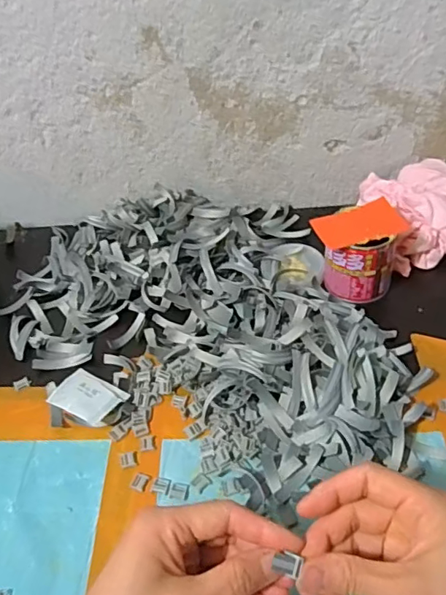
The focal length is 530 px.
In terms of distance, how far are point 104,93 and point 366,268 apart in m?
0.324

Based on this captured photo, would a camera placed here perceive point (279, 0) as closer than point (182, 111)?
Yes

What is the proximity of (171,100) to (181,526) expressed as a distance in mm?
434

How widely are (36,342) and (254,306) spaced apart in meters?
0.215

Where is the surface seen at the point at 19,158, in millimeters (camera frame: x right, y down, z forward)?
(-233, -158, 615)

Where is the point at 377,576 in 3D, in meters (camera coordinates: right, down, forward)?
(0.079, 0.143, 0.267)

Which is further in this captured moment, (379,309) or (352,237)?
(379,309)

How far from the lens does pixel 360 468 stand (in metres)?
0.297

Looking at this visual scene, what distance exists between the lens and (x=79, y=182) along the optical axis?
0.637 metres

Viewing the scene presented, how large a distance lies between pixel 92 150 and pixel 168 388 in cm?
30.2

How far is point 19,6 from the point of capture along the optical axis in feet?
1.661

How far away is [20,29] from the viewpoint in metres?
0.519

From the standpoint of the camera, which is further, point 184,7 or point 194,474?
point 184,7

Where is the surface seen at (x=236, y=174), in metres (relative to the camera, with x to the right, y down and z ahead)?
(0.015, -0.142, 0.622)

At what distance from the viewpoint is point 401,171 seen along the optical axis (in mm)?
600

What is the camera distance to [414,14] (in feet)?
1.646

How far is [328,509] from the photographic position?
29.7 cm

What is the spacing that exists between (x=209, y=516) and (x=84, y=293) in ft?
1.073

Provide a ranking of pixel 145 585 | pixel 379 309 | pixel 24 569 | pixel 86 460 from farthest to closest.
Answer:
pixel 379 309 > pixel 86 460 > pixel 24 569 > pixel 145 585

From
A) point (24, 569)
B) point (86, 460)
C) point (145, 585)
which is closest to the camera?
point (145, 585)

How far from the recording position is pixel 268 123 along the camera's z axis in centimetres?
57.8

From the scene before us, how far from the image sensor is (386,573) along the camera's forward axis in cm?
26.8

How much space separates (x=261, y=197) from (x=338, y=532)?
426 mm
